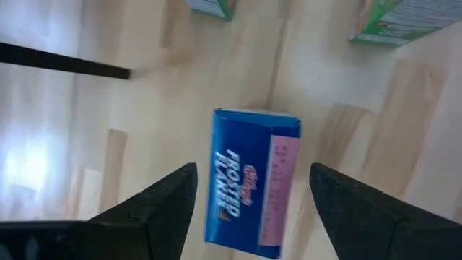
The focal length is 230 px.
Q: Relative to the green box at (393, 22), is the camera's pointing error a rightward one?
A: no
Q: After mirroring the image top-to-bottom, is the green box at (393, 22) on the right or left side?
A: right
